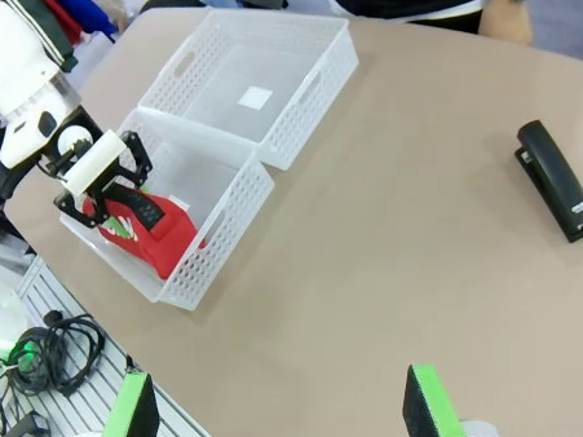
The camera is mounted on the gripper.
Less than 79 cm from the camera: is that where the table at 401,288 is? Yes.
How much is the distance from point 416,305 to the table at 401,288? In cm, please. 2.5 cm.
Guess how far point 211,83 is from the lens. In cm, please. 76.4 cm.
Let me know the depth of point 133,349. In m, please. 0.582 m.
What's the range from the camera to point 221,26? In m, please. 0.750 m.
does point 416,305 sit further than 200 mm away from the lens Yes.
